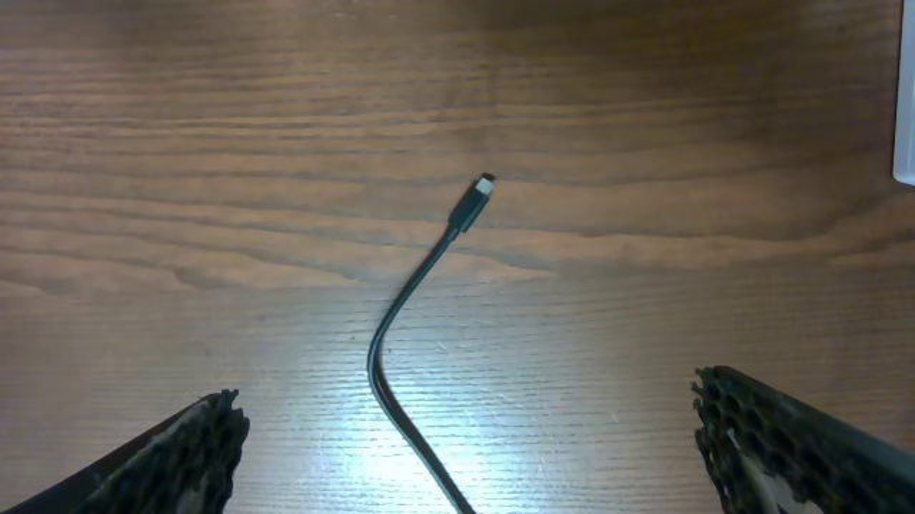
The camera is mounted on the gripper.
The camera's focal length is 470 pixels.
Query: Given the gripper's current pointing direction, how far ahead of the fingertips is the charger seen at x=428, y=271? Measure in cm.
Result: 14.8 centimeters.
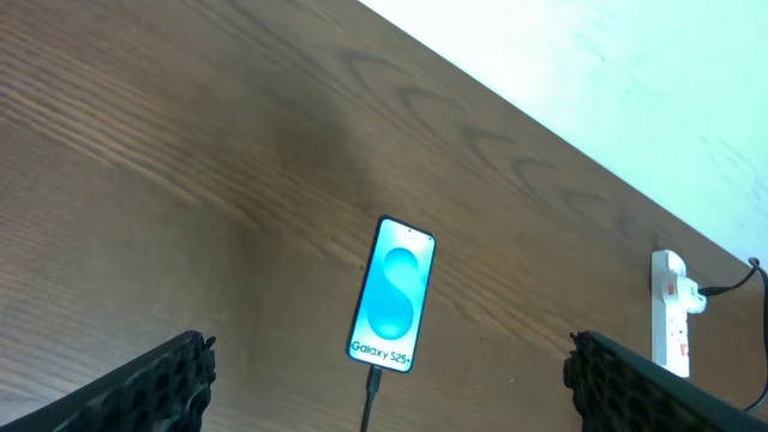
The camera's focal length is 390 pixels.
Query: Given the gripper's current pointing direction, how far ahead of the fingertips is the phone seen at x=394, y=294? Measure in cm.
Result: 27.2 centimeters.
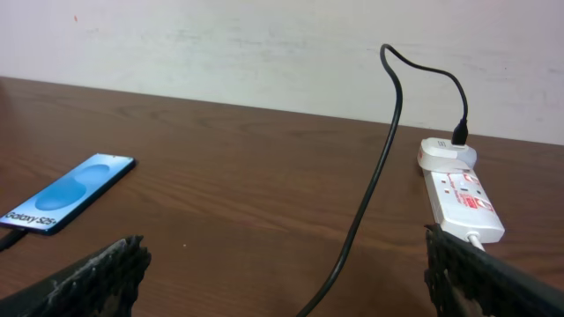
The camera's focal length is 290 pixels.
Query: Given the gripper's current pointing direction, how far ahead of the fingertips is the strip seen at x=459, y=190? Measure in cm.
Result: 23.5 centimeters.
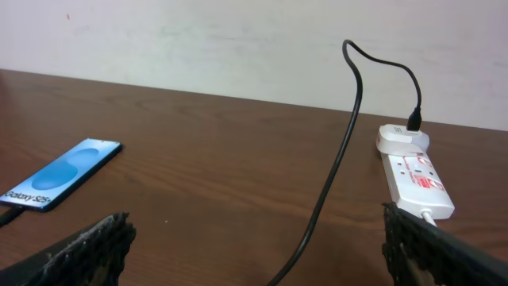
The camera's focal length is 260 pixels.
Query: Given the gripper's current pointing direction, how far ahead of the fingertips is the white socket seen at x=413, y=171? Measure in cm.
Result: 23.6 centimeters.
